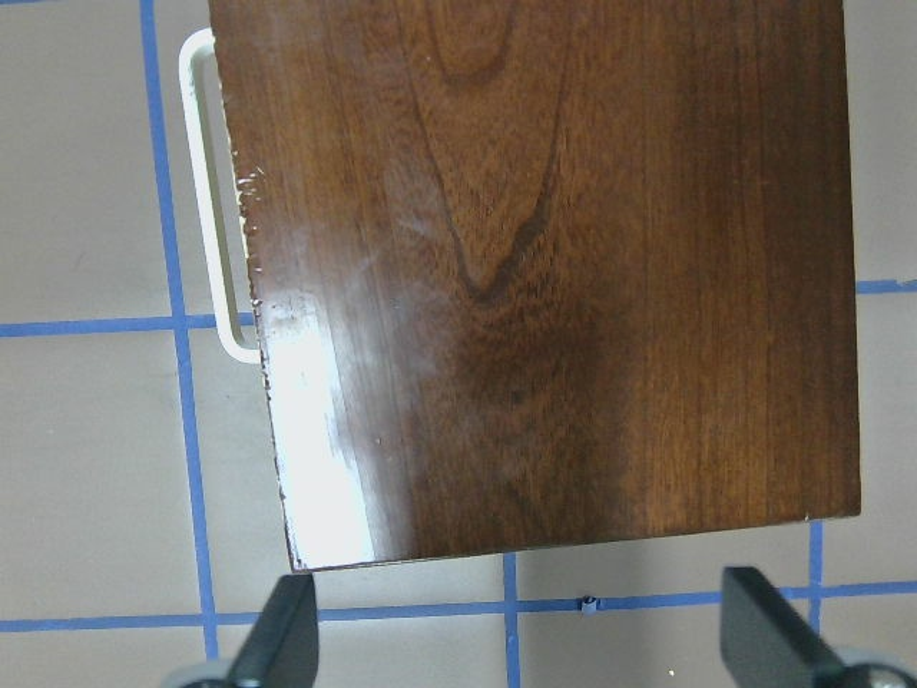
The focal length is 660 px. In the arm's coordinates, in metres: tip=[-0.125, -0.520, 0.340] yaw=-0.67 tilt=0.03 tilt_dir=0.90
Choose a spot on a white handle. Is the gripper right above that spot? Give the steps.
White handle: pixel (198, 46)
Where the gripper would land: (492, 449)
Offset right in the picture ≈ -0.141 m
Offset up in the picture ≈ 0.194 m
Picture right, in the arm's axes = (cos(yaw), sin(yaw)) = (cos(-0.67), sin(-0.67)) = (0.784, -0.621)
Picture up, in the arm's axes = (-sin(yaw), cos(yaw)) = (0.621, 0.784)
Move = offset right × picture right + offset up × picture up = -0.141 × (0.784, -0.621) + 0.194 × (0.621, 0.784) = (0.010, 0.240) m
New position = tip + move = (-0.125, -0.520) + (0.010, 0.240) = (-0.115, -0.280) m
Length of the move = √(0.010² + 0.240²) = 0.240 m
Lined up (within 0.02 m)? 0.240 ≥ 0.02, so no
